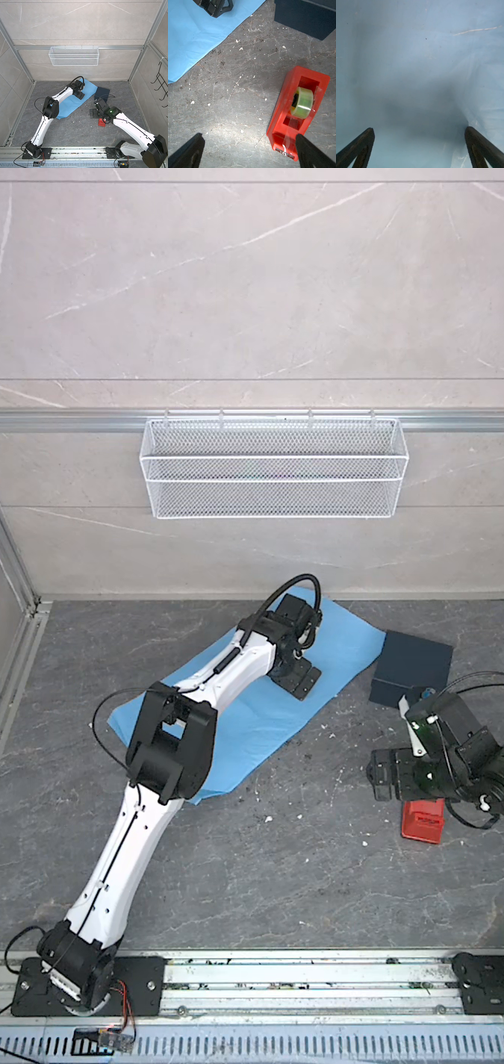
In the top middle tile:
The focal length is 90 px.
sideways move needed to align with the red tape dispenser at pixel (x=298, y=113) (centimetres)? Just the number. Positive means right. 7.6
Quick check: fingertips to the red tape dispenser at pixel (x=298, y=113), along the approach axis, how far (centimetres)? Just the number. 5.5
